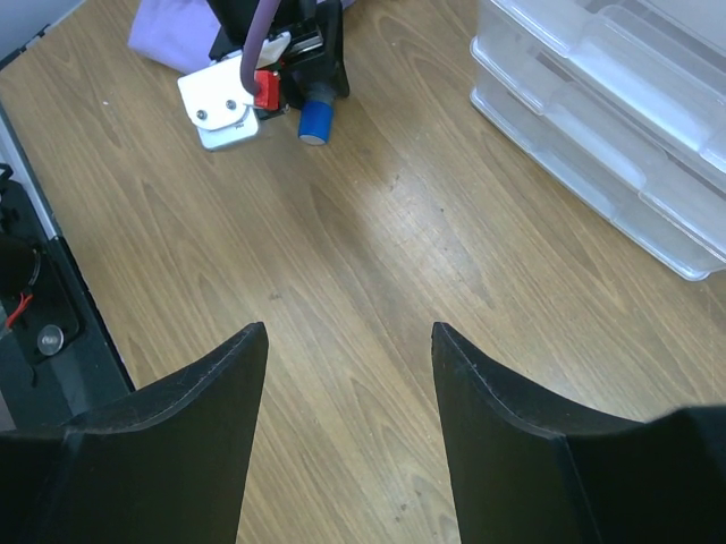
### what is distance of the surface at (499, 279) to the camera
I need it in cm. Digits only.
36.3

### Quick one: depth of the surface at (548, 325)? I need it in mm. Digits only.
350

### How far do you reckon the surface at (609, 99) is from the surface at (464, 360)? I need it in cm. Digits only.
20.6

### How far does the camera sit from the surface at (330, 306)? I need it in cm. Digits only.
39.0

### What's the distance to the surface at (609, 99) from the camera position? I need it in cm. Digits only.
23.8

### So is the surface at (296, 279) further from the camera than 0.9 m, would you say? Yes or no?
No.

